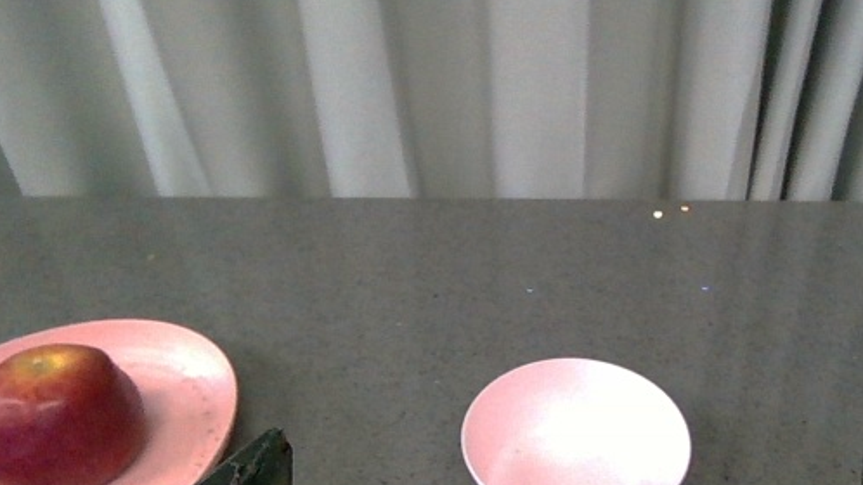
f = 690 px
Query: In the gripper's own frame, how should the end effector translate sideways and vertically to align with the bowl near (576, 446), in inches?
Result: In gripper coordinates, pointing the fingers straight at the bowl near (576, 446) calls for a shift of 1.0 in right and 9.1 in down.
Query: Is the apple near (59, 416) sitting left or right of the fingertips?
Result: The apple near (59, 416)? left.
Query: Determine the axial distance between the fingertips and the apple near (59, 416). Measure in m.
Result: 0.210 m along the approach axis.
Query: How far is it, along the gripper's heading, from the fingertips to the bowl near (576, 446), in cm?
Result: Roughly 25.2 cm ahead of the tips.
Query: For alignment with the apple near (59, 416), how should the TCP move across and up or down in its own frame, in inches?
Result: The gripper should go 10.1 in left and 6.8 in down.
